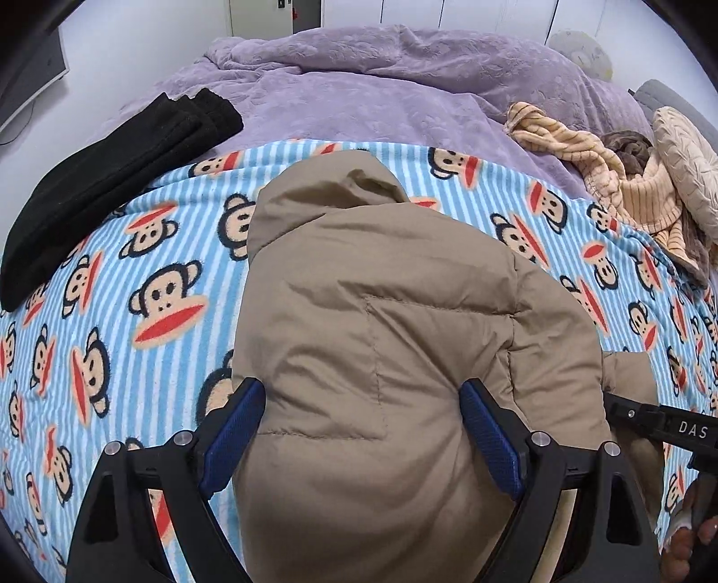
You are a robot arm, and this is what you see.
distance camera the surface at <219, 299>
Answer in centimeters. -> The estimated depth of the surface at <219, 299> from the camera is 19.9 cm.
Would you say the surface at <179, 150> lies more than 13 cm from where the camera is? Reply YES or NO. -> YES.
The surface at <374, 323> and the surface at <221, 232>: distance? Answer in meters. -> The segment joining the surface at <374, 323> and the surface at <221, 232> has a length of 0.193 m.
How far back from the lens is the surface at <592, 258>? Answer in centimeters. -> The range from the camera to the surface at <592, 258> is 27.6 cm.
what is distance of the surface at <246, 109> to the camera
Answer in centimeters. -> The camera sees the surface at <246, 109> at a depth of 36.2 cm.
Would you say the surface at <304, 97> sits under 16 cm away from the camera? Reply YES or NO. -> NO.
